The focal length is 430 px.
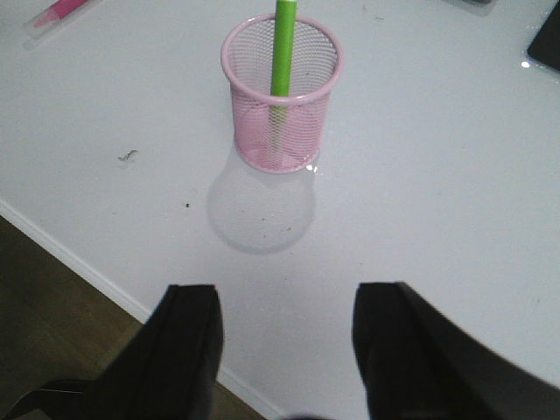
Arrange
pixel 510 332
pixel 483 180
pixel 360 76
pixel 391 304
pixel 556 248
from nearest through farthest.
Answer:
pixel 391 304
pixel 510 332
pixel 556 248
pixel 483 180
pixel 360 76

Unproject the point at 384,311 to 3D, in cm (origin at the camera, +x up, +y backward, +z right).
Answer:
(-2.6, -10.0, 2.5)

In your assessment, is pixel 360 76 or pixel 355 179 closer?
pixel 355 179

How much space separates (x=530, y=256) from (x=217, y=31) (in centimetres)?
37.0

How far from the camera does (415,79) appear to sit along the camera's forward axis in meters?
0.44

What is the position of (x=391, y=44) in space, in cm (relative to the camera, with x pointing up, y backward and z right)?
(16.7, -46.5, 12.2)

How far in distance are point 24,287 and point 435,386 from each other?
3.896ft

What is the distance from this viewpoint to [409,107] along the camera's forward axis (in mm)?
424

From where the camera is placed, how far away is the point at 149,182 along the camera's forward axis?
37.4cm

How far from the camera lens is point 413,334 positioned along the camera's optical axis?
0.09m

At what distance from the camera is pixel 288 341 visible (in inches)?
12.39

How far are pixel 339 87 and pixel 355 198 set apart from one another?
0.413 ft

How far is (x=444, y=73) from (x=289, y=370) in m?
0.33

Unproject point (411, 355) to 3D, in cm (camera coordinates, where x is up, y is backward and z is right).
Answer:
(-3.1, -8.7, 2.7)

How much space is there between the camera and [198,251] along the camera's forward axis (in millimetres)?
345

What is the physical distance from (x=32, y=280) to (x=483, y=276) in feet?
3.49

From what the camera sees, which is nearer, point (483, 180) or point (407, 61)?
point (483, 180)

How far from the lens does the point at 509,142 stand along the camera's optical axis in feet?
1.34

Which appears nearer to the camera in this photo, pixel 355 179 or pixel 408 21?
pixel 355 179

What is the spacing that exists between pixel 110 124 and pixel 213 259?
0.547 feet

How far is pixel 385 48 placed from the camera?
1.514 feet

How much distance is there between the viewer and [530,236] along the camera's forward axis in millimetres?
362

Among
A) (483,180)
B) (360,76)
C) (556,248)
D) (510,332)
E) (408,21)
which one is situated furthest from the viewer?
(408,21)
